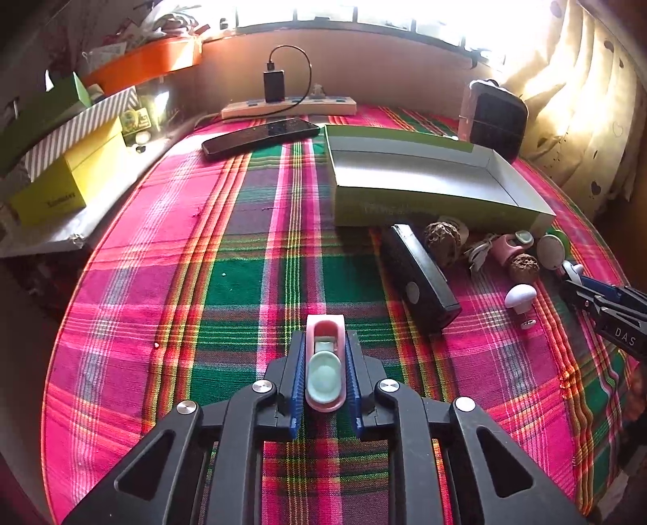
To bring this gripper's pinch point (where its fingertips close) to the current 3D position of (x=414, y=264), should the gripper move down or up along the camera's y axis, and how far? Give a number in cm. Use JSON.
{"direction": "up", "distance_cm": 4.0}

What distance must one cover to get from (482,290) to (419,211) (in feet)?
0.248

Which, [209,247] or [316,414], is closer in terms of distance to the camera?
[316,414]

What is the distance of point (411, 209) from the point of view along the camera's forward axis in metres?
0.173

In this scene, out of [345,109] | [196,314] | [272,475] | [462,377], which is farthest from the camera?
[345,109]

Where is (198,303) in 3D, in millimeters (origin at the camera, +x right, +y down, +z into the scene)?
(-78, 18, 142)

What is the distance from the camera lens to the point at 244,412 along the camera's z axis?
0.064m

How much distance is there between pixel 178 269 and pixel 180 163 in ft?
0.653

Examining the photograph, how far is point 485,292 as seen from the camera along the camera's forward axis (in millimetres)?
153

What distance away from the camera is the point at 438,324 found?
0.396ft

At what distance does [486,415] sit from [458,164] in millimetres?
320

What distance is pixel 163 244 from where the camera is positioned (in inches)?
6.85

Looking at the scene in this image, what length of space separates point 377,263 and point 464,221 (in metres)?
0.090

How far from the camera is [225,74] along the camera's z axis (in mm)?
420

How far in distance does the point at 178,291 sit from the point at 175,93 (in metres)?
0.505

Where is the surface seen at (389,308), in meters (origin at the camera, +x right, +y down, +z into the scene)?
(0.040, 0.020, 0.145)

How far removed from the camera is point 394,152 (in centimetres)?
27.3

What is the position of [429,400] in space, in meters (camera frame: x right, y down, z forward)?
(0.037, 0.043, 0.073)

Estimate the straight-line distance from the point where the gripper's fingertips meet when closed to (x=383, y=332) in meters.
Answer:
0.034

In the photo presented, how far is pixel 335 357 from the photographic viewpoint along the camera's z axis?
106 mm

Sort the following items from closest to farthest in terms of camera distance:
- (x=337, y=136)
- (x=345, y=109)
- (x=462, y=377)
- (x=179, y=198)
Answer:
(x=462, y=377), (x=179, y=198), (x=337, y=136), (x=345, y=109)

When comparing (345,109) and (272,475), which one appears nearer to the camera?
(272,475)

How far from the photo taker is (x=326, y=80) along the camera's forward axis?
0.455 m

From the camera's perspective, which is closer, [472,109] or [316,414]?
[316,414]

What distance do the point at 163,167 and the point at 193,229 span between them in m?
0.171

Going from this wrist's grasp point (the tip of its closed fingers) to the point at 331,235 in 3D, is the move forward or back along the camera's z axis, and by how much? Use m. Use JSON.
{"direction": "forward", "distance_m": 0.051}

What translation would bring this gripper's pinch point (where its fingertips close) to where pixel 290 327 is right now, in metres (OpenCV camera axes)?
(-0.018, -0.005, 0.005)
